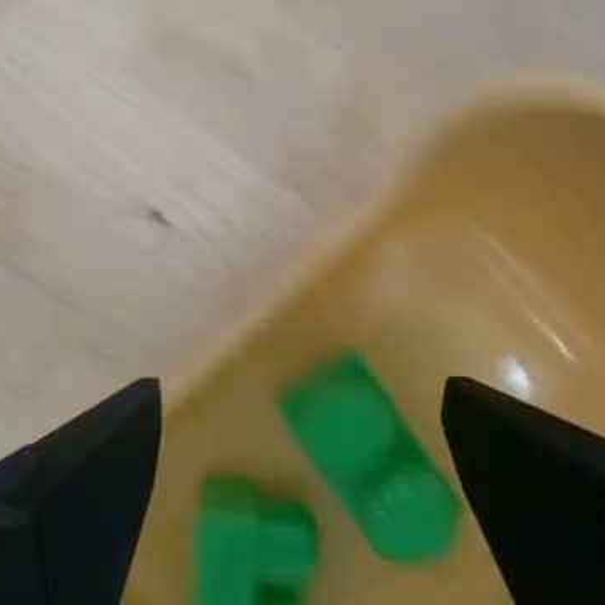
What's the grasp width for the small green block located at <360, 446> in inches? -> 1
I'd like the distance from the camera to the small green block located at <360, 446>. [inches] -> 6
